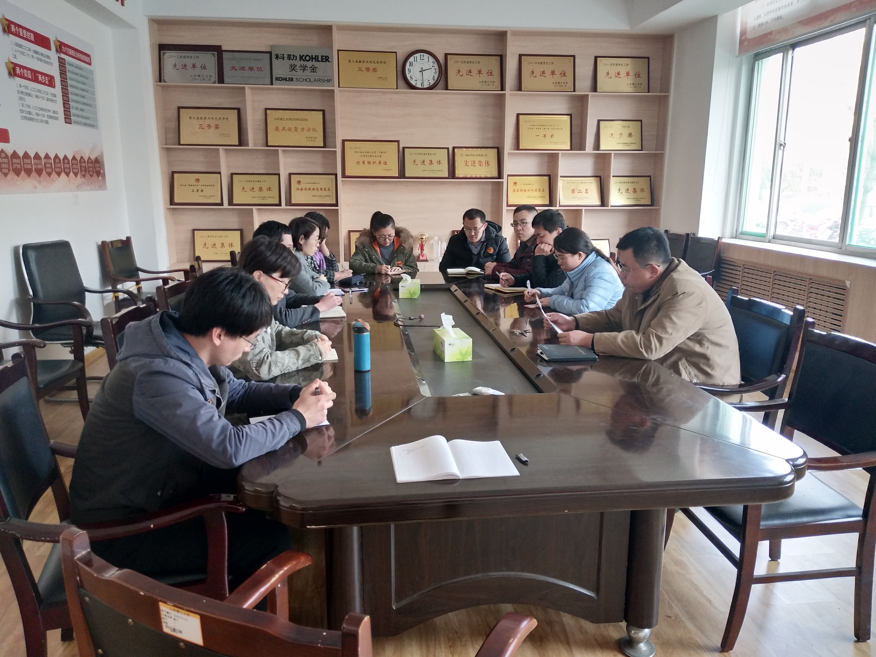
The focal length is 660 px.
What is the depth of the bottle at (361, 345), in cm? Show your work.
Edge pixels: (360, 321), (362, 371)
True size ≈ 18.5 cm
Size in pixels = √((362 - 360)² + (371 - 321)²) = 50 px
Distance from the camera = focal length × true size / size in pixels = 660 × 18.5 / 50 = 244.2 cm
